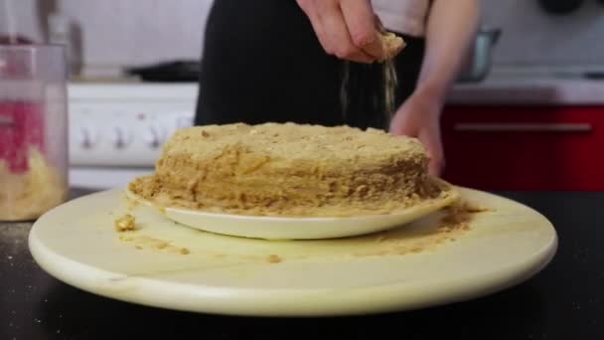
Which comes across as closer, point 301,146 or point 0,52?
point 301,146

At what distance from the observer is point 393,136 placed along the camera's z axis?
0.77 m

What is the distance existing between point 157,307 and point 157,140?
1311 mm

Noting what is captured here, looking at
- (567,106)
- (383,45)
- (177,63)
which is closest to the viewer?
(383,45)

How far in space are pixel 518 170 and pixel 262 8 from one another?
81 centimetres

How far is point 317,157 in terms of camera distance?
2.14 ft

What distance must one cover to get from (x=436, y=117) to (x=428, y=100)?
29 mm

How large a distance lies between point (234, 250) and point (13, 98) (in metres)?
0.46

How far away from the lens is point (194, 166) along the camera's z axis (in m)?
0.69

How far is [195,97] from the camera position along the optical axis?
1.82 metres

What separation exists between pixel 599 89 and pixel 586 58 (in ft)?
2.14

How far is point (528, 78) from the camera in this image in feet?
7.21

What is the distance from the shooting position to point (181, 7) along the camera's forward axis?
7.93ft

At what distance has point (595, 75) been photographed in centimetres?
202

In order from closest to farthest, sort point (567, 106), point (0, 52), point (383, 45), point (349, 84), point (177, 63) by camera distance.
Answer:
point (383, 45) < point (0, 52) < point (349, 84) < point (567, 106) < point (177, 63)

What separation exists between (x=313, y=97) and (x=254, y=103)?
118 millimetres

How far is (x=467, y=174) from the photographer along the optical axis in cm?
180

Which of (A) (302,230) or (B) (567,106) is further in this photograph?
(B) (567,106)

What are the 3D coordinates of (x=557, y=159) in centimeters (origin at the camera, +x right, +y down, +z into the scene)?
(62, -3, 173)

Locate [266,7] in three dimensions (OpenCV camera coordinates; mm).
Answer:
(-66, -303, 1337)

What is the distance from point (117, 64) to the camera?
247 centimetres

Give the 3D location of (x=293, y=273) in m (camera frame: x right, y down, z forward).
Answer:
(-0.01, 0.08, 0.53)

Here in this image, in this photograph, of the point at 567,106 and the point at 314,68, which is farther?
the point at 567,106
